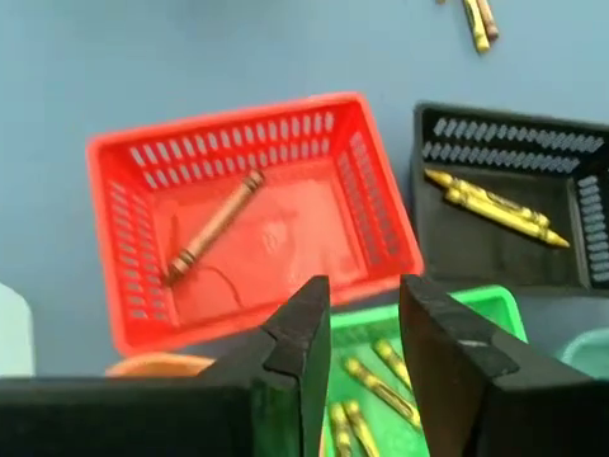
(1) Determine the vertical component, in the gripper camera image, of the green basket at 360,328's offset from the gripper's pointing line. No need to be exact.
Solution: Down: 3 in.
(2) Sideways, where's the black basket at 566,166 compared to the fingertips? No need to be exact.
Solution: Right: 6 in.
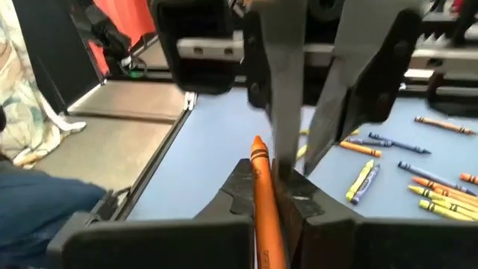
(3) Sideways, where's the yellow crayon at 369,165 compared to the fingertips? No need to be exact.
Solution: Right: 7 in.
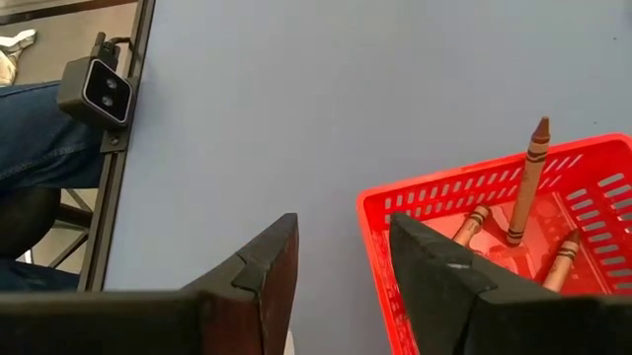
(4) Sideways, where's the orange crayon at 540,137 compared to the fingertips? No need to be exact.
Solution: Right: 4 in.
